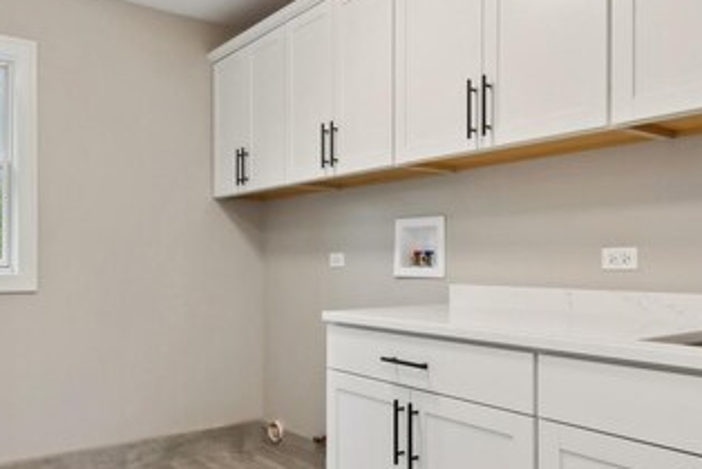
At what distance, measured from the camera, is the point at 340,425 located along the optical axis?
226cm

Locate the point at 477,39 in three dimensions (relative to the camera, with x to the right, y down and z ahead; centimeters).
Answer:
(44, -68, 230)

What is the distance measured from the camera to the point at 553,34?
207 cm

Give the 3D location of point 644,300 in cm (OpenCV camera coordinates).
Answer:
(96, 22, 211)

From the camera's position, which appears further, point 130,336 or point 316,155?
point 130,336

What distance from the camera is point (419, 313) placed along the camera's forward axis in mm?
2307

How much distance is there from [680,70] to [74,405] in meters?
3.21

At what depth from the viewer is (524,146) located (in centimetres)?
222

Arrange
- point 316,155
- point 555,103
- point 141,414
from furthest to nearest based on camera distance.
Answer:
point 141,414, point 316,155, point 555,103

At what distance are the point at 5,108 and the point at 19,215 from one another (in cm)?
58

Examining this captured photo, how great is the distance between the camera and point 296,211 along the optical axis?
12.7 feet

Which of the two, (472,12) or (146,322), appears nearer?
(472,12)

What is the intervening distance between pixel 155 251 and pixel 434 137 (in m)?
2.02

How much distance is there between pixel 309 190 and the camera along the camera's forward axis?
3.62 m

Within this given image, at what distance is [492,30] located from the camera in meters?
2.25

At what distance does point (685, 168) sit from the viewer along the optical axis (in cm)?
209

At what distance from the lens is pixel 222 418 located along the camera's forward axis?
3943 mm

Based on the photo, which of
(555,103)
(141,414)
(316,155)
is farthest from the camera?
(141,414)

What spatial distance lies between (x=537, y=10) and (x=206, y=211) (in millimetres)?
2447

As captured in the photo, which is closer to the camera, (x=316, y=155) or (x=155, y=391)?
(x=316, y=155)

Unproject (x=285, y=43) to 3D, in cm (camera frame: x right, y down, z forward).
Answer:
(-34, -97, 331)

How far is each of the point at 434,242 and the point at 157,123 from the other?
1.87 m

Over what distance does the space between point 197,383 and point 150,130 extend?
155 centimetres
